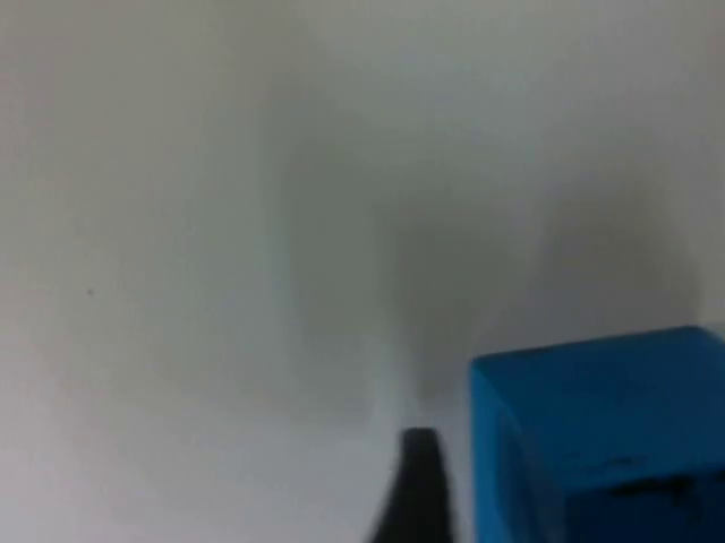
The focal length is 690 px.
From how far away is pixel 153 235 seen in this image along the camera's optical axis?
0.13 meters

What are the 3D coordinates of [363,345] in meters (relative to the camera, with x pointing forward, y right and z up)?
(0.142, -0.001, -0.013)

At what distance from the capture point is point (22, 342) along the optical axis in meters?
0.13

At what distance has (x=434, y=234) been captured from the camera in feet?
0.45

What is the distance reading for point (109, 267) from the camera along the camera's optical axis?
13.2cm

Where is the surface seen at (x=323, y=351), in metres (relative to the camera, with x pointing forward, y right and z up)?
(0.141, -0.009, -0.014)

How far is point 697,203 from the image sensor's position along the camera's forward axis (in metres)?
0.14

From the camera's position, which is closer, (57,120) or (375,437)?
(57,120)

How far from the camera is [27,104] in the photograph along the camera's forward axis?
123mm

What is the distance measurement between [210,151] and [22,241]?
3.8 cm

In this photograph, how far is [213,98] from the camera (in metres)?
0.13

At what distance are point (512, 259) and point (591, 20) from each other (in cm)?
4.7

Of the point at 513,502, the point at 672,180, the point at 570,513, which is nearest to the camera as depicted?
the point at 570,513

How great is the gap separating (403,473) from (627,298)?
0.07 metres

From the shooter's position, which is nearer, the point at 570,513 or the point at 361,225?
the point at 570,513

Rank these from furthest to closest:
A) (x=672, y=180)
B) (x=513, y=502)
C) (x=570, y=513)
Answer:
(x=672, y=180), (x=513, y=502), (x=570, y=513)

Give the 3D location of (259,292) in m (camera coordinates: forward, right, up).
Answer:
(0.136, -0.021, -0.002)

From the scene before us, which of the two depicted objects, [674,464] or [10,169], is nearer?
[674,464]

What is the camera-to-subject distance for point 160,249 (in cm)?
13.2

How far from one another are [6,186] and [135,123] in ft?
0.08

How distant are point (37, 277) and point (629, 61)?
119 mm

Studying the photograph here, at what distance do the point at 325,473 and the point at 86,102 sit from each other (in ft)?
0.28

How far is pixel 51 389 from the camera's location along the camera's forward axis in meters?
0.14
